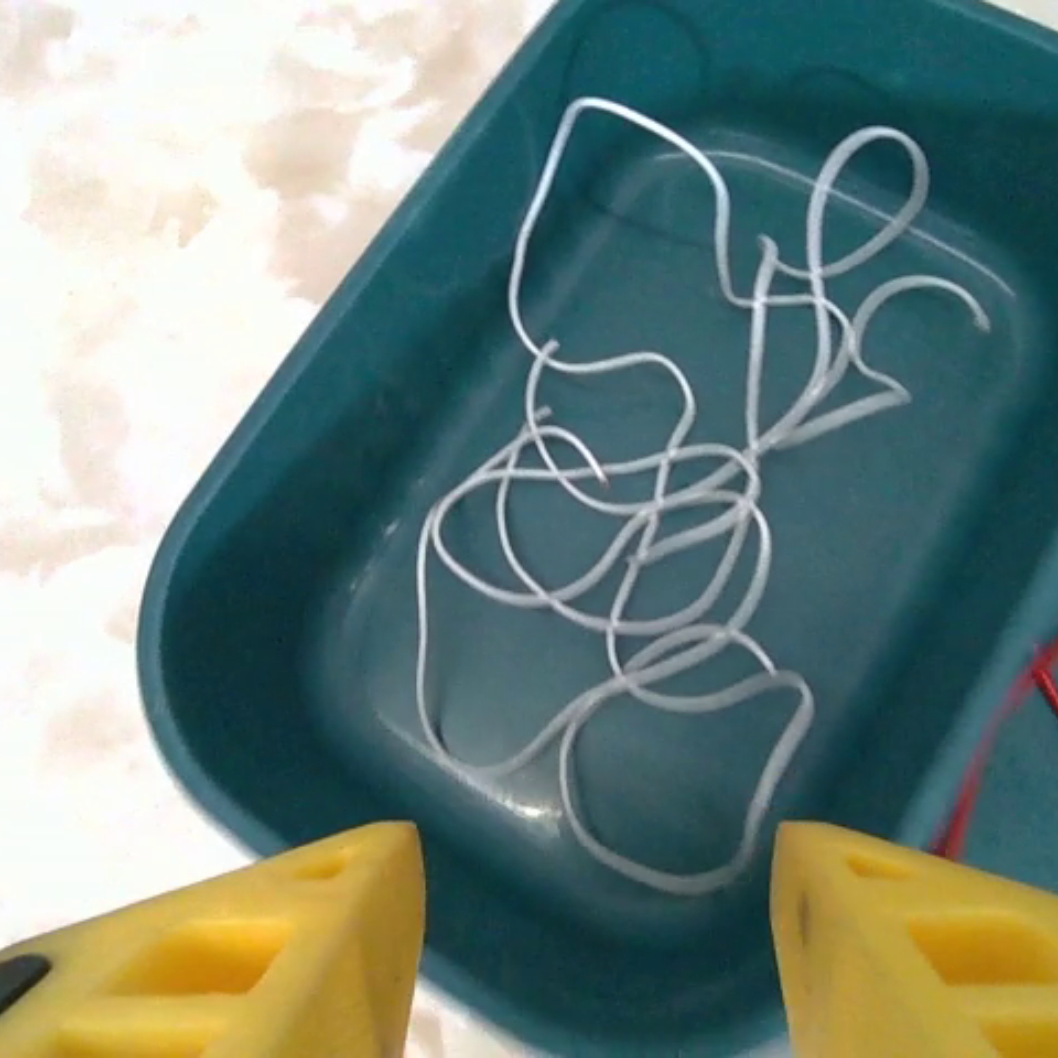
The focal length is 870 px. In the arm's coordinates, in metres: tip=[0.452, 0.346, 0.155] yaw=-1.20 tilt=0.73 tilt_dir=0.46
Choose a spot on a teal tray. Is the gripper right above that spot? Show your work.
Teal tray: pixel (929, 530)
Where the gripper would land: (638, 818)
Offset right in the image ~ 0.081 m
Offset up in the image ~ 0.075 m
Image right, in the arm's axes = (cos(yaw), sin(yaw)) = (cos(-1.20), sin(-1.20)) = (0.362, -0.932)
Image up, in the arm's axes = (-sin(yaw), cos(yaw)) = (0.932, 0.362)
Move = offset right * image right + offset up * image up = 0.081 * (0.362, -0.932) + 0.075 * (0.932, 0.362) = (0.099, -0.048) m
Target = tip + move = (0.452, 0.346) + (0.099, -0.048) = (0.551, 0.298) m
Distance to move = sqrt(0.099**2 + (-0.048)**2) = 0.110 m
Lined up (within 0.02 m)? 0.110 >= 0.02, so no
